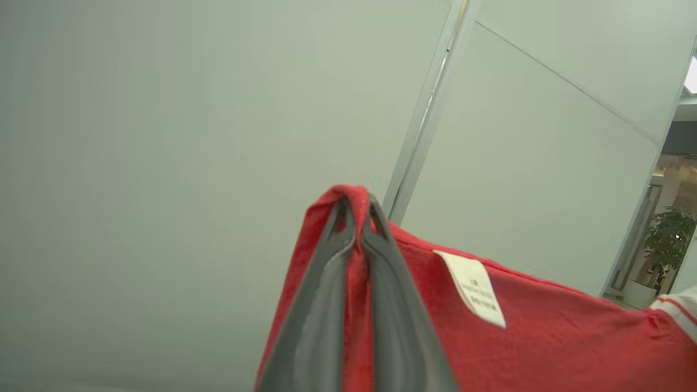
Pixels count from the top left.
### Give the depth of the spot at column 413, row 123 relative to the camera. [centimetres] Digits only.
51.1

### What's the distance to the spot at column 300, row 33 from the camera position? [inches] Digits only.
16.3

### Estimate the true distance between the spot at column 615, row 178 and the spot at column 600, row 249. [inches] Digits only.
8.7

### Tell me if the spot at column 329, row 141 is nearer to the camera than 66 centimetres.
Yep.

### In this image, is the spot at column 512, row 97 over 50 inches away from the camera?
Nope.

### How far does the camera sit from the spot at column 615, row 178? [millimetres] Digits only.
737

